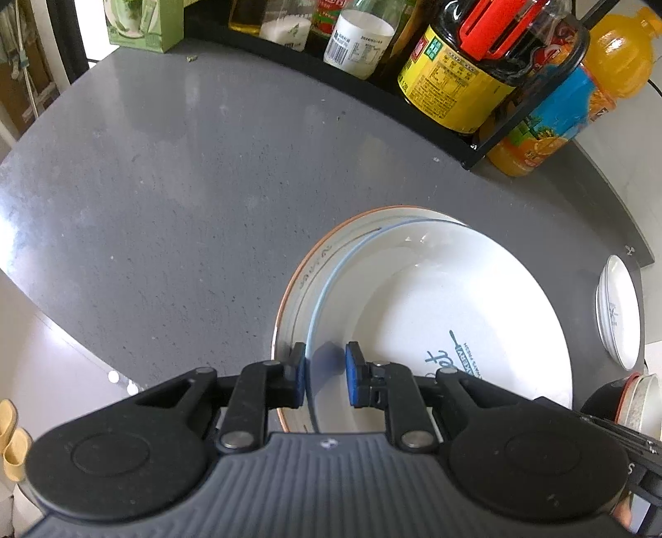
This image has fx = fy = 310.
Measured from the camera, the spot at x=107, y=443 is 48 mm away.
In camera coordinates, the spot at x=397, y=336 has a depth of 189 mm.
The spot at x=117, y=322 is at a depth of 165 mm.
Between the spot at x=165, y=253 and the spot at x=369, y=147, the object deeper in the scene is the spot at x=369, y=147.
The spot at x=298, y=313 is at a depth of 160 mm.
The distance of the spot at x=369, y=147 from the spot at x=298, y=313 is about 178 mm.
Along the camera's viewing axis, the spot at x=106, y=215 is 179 mm out.
